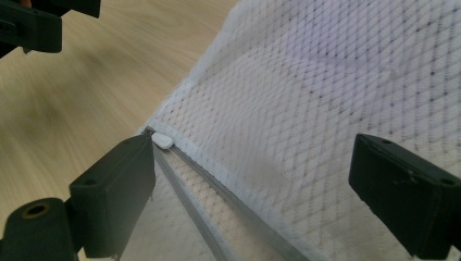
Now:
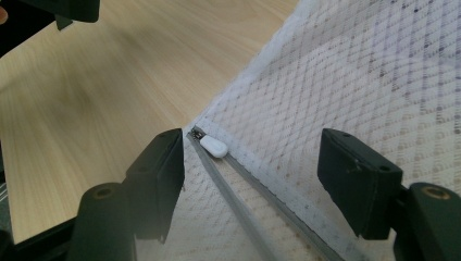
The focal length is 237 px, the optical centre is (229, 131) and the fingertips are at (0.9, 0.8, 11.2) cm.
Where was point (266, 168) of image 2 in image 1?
[204, 153]
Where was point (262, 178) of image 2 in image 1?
[202, 164]
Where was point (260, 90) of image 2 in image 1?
[199, 93]
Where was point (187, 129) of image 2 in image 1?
[141, 129]
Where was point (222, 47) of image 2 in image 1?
[170, 60]
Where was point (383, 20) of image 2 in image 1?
[285, 32]
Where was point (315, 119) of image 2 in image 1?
[239, 111]
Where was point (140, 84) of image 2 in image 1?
[102, 96]
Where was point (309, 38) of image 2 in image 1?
[233, 49]
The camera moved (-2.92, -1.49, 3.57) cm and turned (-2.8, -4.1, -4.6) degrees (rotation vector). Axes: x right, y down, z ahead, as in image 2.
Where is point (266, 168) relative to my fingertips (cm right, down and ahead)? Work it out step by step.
Same point in image 1: (204, 153)
Lens distortion: small
With the camera's turn undone = (204, 153) rotated by (2.8, 4.1, 4.6) degrees = (220, 140)
Shift in x = 220 − 266 = -46 px
Pixels from centre = 220 − 229 = -9 px
Depth = (focal length × move right − pixels from centre × move ahead) / shift = (237 × (-2.92) − (-9) × 3.57) / (-46) = (-692.04 − (-32.13)) / (-46) = -659.91 / (-46) = 14.3 cm
Right of the camera = (x − centre x) × depth / focal length = (266 − 229) × 14.3 / 237 = 2.2 cm
Down from the camera = (y − centre y) × depth / focal length = (168 − 131) × 14.3 / 237 = 2.2 cm
Offset = (right, down, depth) − fingertips = (2.2, 2.2, 14.3) − (0.9, 0.8, 11.2) = (1.3, 1.4, 3.1) cm
Would the fingertips close on that exact spot? no
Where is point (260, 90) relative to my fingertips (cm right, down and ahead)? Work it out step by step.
Same point in image 1: (199, 93)
Lens distortion: small
With the camera's turn undone = (199, 93) rotated by (2.8, 4.1, 4.6) degrees = (220, 80)
Shift in x = 220 − 260 = -40 px
Pixels from centre = 220 − 229 = -9 px
Depth = (focal length × move right − pixels from centre × move ahead) / shift = (237 × (-2.92) − (-9) × 3.57) / (-40) = (-692.04 − (-32.13)) / (-40) = -659.91 / (-40) = 16.5 cm
Right of the camera = (x − centre x) × depth / focal length = (260 − 229) × 16.5 / 237 = 2.2 cm
Down from the camera = (y − centre y) × depth / focal length = (90 − 131) × 16.5 / 237 = -2.9 cm
Offset = (right, down, depth) − fingertips = (2.2, -2.9, 16.5) − (0.9, 0.8, 11.2) = (1.3, -3.7, 5.3) cm
Would the fingertips close on that exact spot? no
